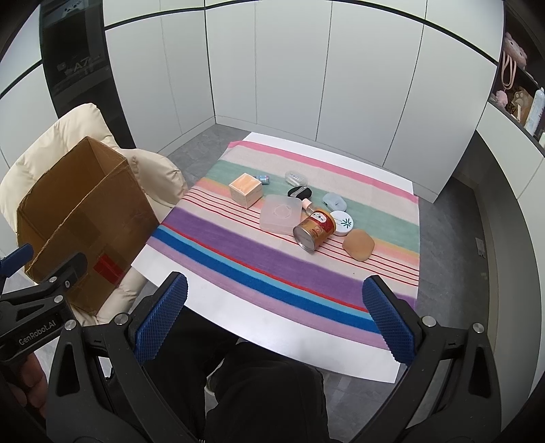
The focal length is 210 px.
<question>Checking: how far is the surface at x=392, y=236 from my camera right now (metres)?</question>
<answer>Roughly 0.407 metres.</answer>
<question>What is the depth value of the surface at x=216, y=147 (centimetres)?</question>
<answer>The depth is 139.9 centimetres.</answer>
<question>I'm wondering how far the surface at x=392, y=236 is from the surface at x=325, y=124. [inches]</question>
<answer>That's roughly 38.5 inches.</answer>
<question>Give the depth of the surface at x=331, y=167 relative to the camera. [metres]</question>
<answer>It's roughly 0.544 metres from the lens.</answer>
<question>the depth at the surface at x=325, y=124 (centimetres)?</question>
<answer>The depth is 117.7 centimetres.</answer>
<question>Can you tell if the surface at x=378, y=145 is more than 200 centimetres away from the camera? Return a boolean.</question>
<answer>false</answer>
